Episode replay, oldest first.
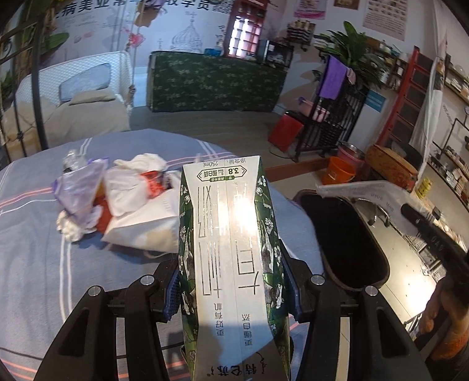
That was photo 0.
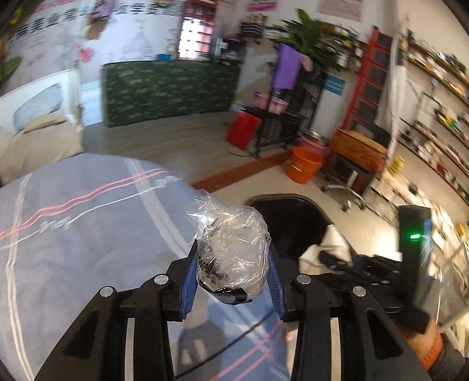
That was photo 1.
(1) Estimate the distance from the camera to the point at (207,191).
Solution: 130.0 cm.
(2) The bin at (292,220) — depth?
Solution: 47.5 cm.
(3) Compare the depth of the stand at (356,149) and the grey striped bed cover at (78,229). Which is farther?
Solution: The stand.
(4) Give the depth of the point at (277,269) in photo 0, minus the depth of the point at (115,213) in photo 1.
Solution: -18.7 cm.
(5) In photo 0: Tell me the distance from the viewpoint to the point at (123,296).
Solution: 6.4 cm.
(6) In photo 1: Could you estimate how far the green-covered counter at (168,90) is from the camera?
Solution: 189.8 cm.
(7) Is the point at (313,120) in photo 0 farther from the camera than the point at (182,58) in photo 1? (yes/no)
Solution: No.
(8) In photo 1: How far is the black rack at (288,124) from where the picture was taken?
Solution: 184.5 cm.
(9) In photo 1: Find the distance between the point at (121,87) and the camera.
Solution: 150.6 cm.
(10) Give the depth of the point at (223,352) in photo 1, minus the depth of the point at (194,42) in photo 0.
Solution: -174.0 cm.
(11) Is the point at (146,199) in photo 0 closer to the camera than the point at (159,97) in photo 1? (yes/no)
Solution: Yes.
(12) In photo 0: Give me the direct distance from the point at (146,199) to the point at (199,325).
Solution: 17.2 cm.
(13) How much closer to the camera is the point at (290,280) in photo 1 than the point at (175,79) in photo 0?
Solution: 169.7 cm.
